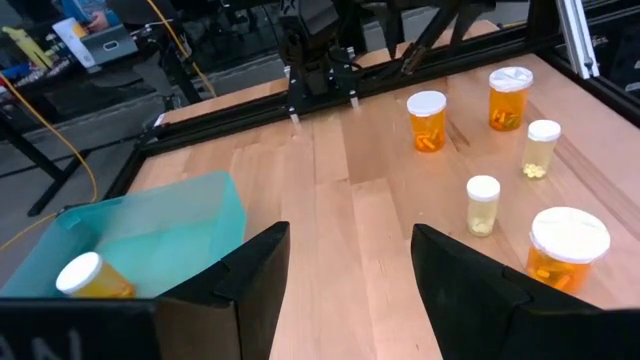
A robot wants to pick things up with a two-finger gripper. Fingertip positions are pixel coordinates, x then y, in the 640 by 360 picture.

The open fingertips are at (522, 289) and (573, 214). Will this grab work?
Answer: Yes

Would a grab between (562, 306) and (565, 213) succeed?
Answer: Yes

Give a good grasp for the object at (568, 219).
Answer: [[513, 237], [615, 274]]

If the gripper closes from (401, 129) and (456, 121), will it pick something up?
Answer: Yes

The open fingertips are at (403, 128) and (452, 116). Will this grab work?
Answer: Yes

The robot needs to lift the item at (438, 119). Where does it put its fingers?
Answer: [[401, 124], [454, 118]]

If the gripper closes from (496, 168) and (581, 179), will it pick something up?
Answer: No

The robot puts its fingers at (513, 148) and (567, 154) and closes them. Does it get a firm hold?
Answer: Yes

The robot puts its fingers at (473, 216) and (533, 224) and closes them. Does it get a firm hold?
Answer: No

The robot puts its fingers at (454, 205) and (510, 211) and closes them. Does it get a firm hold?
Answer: Yes

